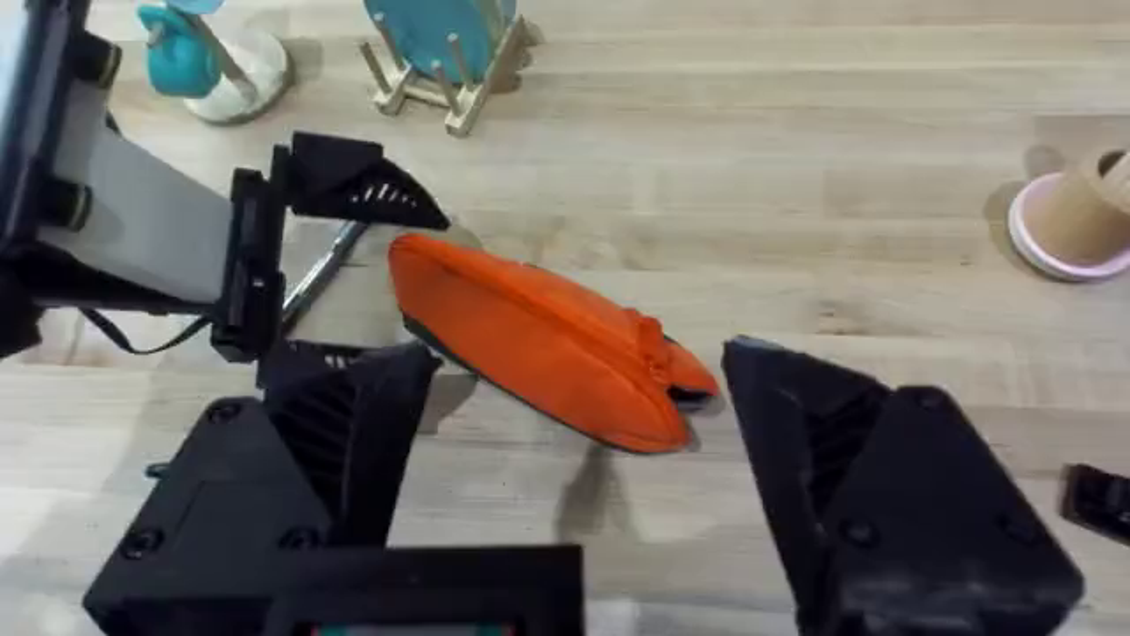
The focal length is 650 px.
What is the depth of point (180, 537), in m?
0.108
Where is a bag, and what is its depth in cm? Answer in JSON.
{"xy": [549, 336], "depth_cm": 38.2}
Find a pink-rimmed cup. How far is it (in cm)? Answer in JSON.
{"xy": [1077, 219], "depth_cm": 40.4}
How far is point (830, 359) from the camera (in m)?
0.443
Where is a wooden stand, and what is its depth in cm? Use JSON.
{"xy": [463, 113], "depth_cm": 52.7}
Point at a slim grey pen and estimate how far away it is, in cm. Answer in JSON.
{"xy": [327, 265], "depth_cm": 50.0}
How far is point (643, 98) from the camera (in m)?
0.533
